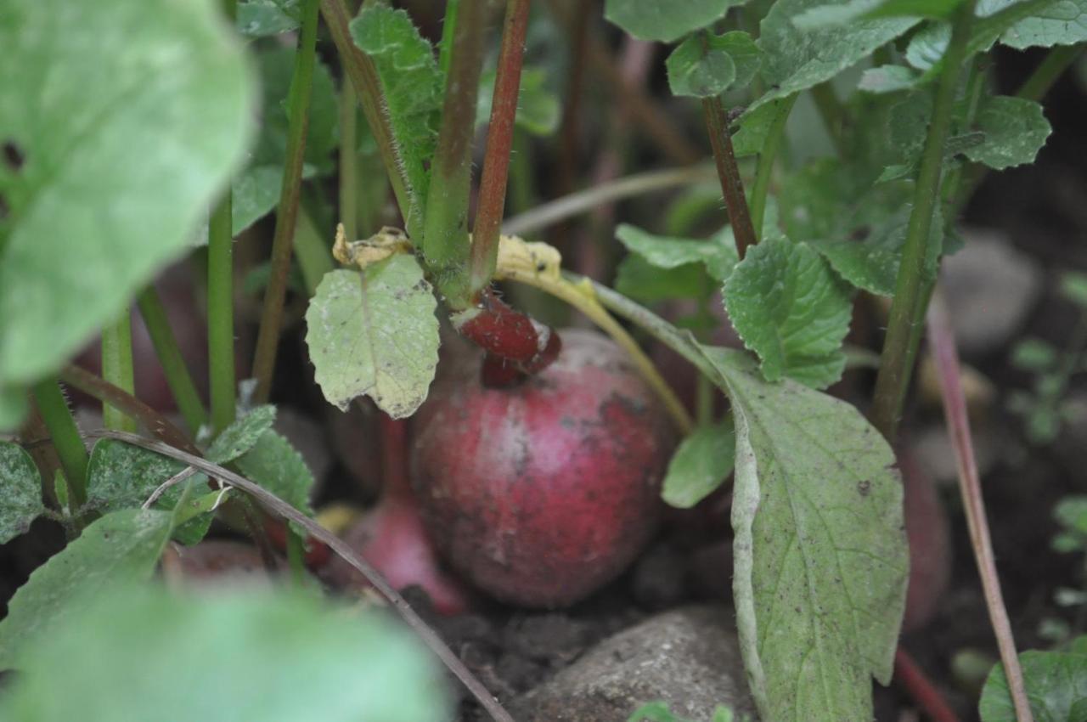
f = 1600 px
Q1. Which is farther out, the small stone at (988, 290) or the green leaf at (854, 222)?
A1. the small stone

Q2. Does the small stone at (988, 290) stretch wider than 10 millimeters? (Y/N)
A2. Y

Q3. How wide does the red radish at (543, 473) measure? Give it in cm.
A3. 3.4 centimeters

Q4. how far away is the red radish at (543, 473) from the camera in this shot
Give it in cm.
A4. 20.9 centimeters

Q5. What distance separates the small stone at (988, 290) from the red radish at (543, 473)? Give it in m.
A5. 0.118 meters

